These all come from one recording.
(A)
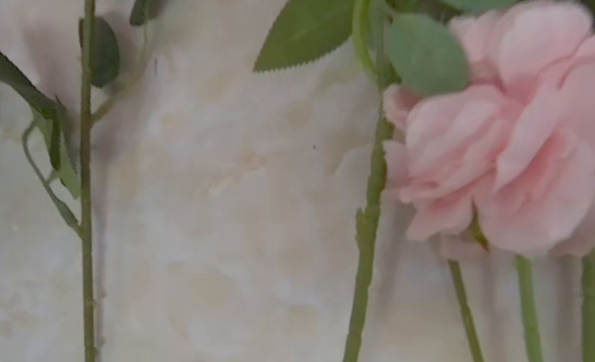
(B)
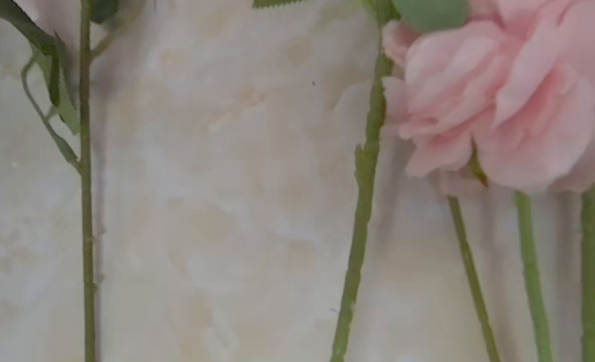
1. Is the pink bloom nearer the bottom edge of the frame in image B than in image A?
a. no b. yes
a
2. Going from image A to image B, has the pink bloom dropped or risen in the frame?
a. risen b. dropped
a
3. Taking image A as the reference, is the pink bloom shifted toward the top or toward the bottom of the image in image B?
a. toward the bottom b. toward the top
b
